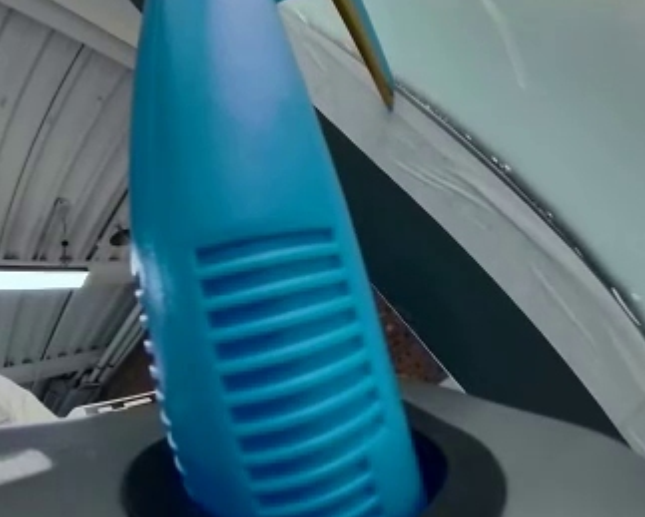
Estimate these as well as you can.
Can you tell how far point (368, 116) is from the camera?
Maybe 8.4 in.
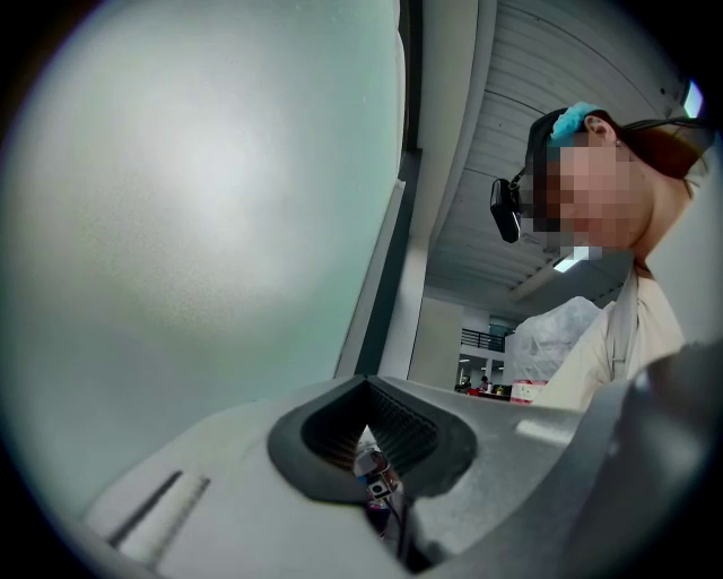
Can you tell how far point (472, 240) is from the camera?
Maybe 77.1 in.
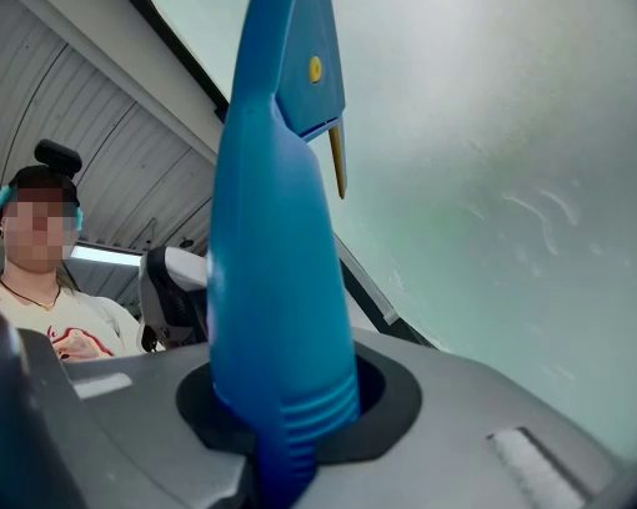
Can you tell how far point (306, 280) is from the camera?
Maybe 2.3 in.
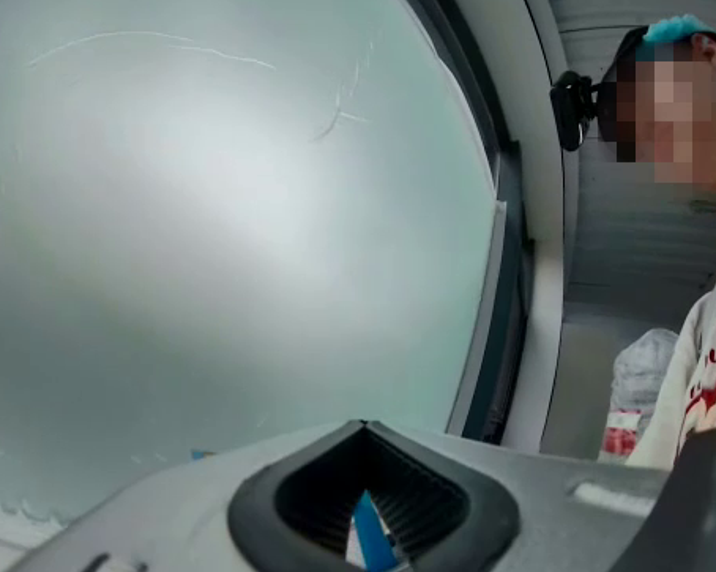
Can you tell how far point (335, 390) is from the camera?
Maybe 13.1 in.
